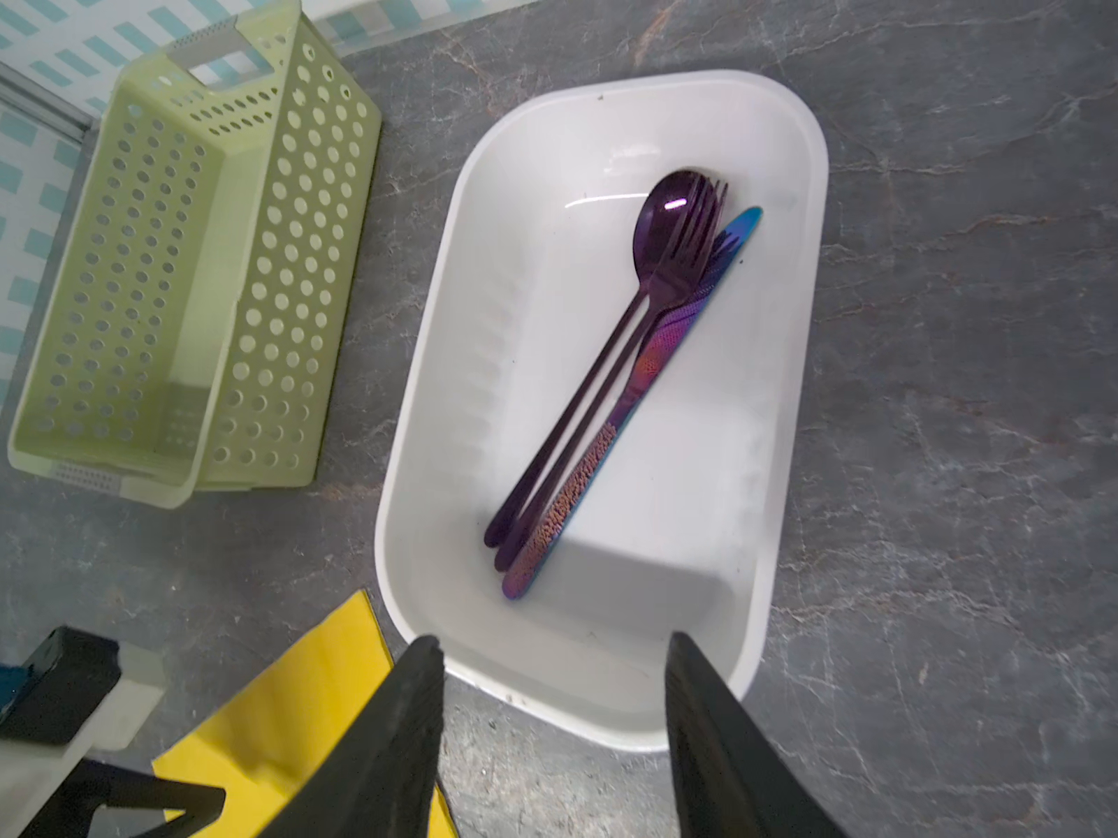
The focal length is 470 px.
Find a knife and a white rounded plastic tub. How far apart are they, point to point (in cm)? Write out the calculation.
Knife: pixel (669, 333), depth ≈ 23.9 cm
White rounded plastic tub: pixel (664, 554), depth ≈ 22.5 cm
Gap in the image plane ≈ 10.1 cm
Depth gap = 23.9 − 22.5 = 1.4 cm
Straight-line distance = √(gap in the image plane² + depth gap²) = √(10.1² + 1.4²) = 10.2 cm
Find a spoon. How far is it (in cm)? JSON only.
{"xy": [664, 204], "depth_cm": 23.4}
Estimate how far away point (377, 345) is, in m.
0.322
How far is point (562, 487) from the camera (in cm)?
24.6
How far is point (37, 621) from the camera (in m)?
0.421
